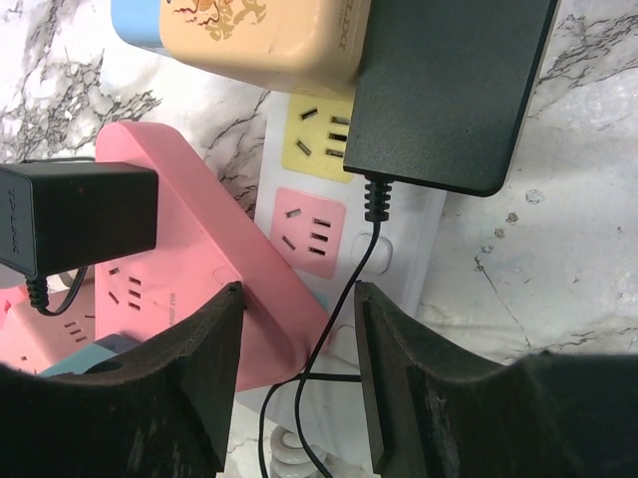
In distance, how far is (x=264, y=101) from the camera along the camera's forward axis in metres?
0.20

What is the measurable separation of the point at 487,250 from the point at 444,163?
0.08 meters

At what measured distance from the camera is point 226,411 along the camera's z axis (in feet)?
0.37

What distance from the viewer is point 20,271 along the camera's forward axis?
0.428 feet

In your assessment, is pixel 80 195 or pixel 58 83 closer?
pixel 80 195

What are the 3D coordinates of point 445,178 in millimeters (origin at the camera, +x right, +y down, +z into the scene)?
(32, -16, 102)

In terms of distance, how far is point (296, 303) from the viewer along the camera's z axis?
0.16 m

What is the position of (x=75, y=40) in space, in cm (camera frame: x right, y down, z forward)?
(-16.4, -13.4, 25.6)

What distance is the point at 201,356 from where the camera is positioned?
3.52 inches

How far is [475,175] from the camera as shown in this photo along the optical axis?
9.9cm

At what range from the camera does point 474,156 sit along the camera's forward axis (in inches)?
3.86

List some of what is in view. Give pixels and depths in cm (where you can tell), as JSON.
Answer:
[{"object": "thin black cord", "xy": [351, 284]}, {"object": "large black adapter", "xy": [449, 90], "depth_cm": 9.7}, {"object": "socket", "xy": [409, 229], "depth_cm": 15.8}, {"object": "pink block", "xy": [200, 240], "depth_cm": 15.7}]

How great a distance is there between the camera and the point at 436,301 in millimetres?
179

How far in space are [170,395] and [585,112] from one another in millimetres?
162

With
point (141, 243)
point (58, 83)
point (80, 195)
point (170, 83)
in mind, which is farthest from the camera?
point (58, 83)

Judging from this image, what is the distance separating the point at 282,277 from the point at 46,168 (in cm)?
9.4

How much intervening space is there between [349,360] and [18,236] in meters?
0.13

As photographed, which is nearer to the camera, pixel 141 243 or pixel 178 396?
pixel 178 396
